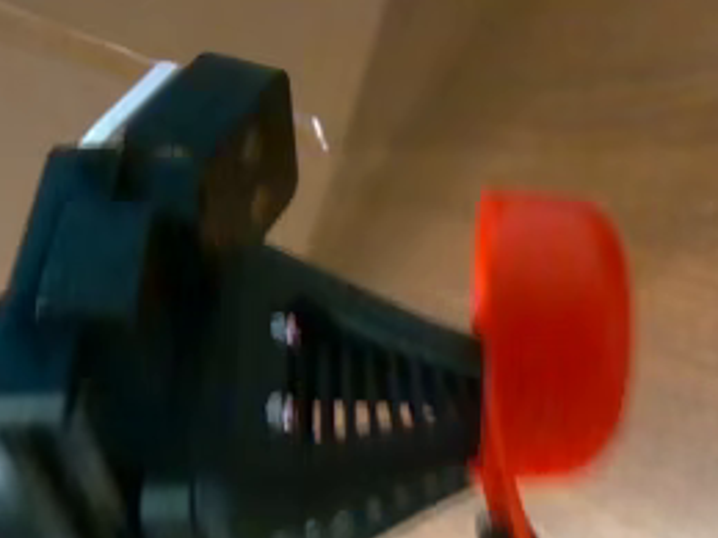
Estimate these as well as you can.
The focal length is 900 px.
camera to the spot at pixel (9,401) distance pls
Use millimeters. 137
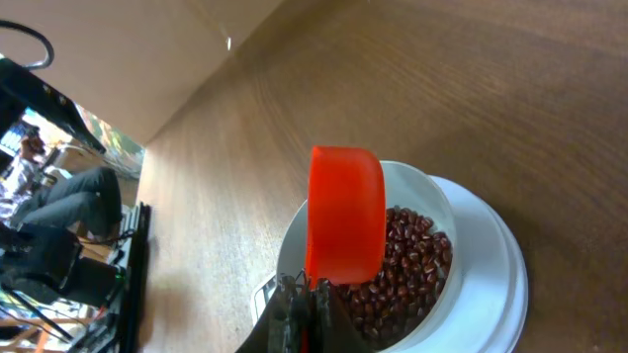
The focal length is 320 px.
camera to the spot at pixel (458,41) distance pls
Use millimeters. 356
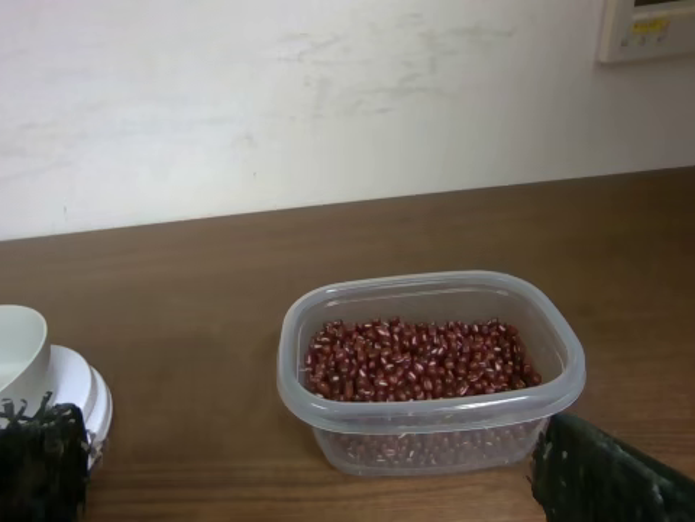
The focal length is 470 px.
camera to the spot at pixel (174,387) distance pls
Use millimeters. 351
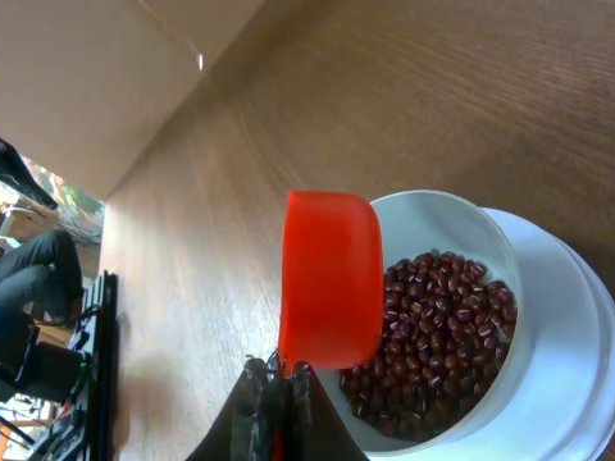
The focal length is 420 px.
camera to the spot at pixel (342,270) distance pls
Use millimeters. 108
